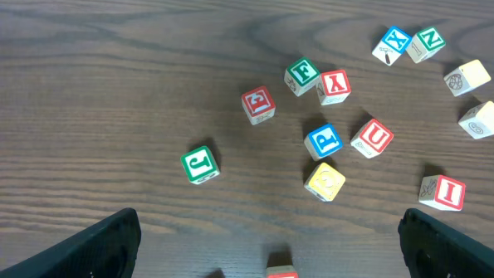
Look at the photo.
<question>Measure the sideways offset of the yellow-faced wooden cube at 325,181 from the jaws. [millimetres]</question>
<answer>Roughly 61 millimetres right for the yellow-faced wooden cube at 325,181.</answer>
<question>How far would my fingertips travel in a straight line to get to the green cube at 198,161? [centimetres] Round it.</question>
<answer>My estimate: 20 centimetres.</answer>
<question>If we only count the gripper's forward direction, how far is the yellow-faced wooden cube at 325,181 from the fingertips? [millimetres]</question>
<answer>159 millimetres forward.</answer>
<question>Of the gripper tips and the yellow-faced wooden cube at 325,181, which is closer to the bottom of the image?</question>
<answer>The gripper tips are nearer the bottom of the image than the yellow-faced wooden cube at 325,181.</answer>
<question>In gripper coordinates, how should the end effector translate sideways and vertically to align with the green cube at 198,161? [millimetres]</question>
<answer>The sideways and vertical offset from the gripper's axis to the green cube at 198,161 is 73 millimetres left and 83 millimetres down.</answer>
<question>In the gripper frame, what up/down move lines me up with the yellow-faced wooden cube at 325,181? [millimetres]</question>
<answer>The up/down offset of the yellow-faced wooden cube at 325,181 from the tool axis, in the end effector's frame, is 102 millimetres down.</answer>
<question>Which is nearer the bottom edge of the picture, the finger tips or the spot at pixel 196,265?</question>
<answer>The spot at pixel 196,265 is nearer the bottom of the picture than the finger tips.</answer>
